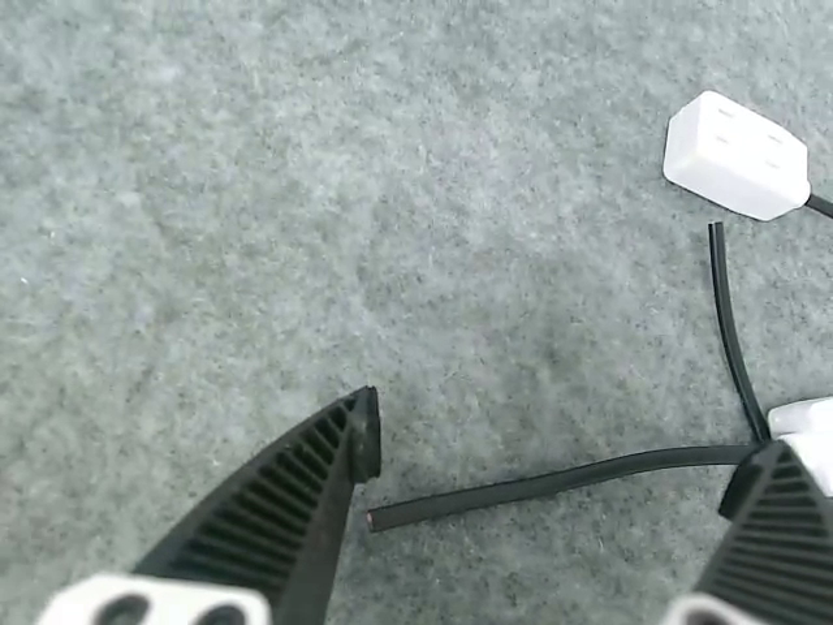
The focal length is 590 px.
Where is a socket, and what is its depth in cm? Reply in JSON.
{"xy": [736, 156], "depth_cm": 20.2}
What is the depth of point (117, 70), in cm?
16.3
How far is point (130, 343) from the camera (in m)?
0.14
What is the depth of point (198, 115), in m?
0.17
